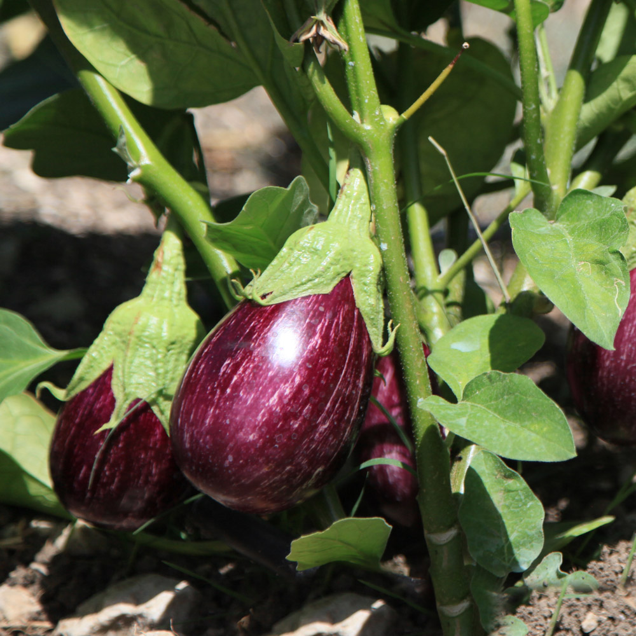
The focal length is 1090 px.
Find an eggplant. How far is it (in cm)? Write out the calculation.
Pixel: (275, 400)
Endpoints: (208, 494), (351, 286)
Size in pixels = √((351 − 208)² + (494 − 286)²) = 252 px
Actual size ≈ 11.2 cm
Distance from the camera = focal length × actual size ÷ size in pixels = 1090 × 11.2 ÷ 252 = 48.4 cm
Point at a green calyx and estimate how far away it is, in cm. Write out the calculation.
Pixel: (144, 339)
Endpoints: (102, 429), (180, 242)
Size in pixels = √((180 − 102)² + (429 − 242)²) = 203 px
Actual size ≈ 10.1 cm
Distance from the camera = focal length × actual size ÷ size in pixels = 1090 × 10.1 ÷ 203 = 54.2 cm
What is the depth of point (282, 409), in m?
0.473
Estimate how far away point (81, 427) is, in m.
0.530
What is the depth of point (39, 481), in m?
0.595
